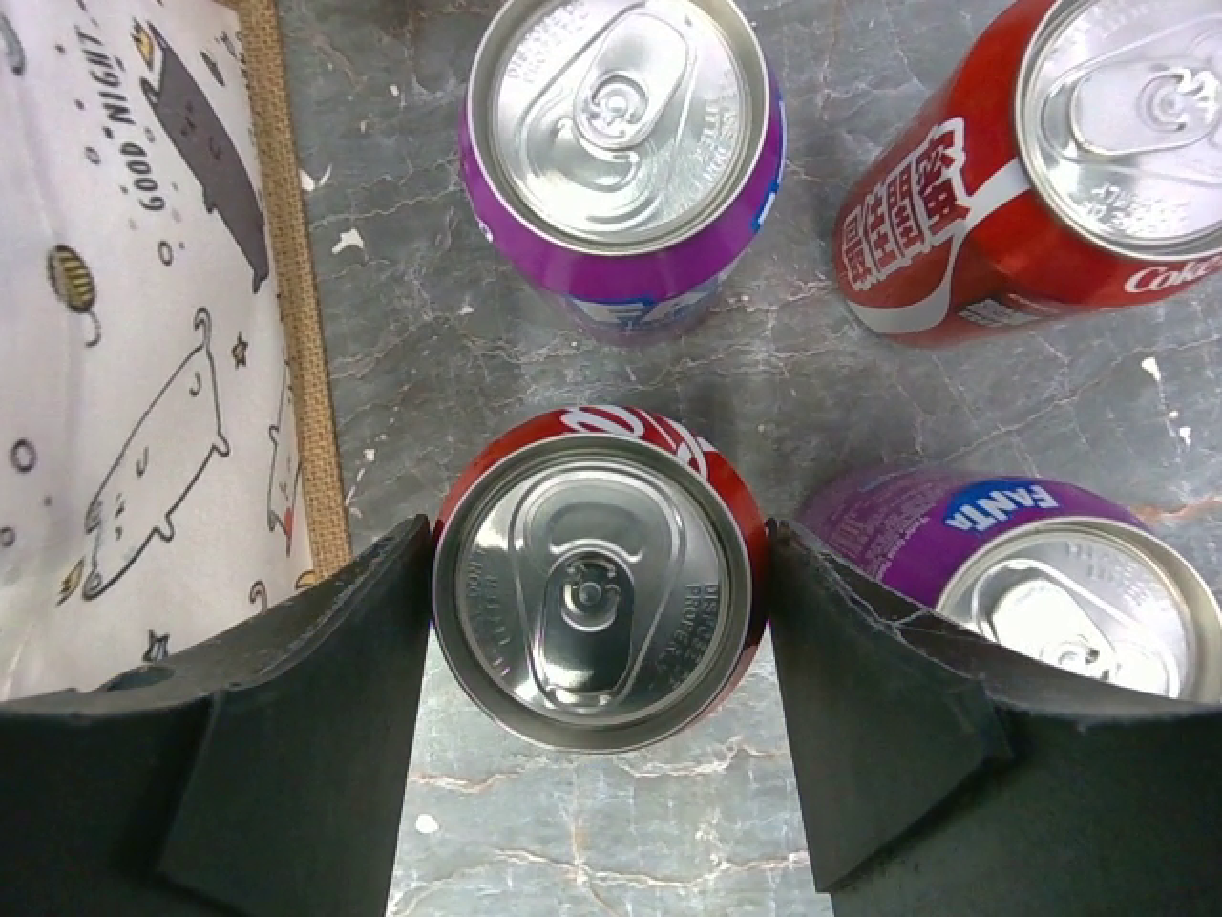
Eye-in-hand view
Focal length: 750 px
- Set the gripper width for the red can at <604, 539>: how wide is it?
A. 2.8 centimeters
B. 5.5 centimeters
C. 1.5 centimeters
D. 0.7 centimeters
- B
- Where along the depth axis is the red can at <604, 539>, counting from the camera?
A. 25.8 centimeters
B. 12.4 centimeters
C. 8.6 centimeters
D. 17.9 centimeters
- B
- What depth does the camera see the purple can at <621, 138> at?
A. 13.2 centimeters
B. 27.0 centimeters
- A
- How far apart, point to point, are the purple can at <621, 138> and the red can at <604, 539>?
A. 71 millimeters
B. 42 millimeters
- A
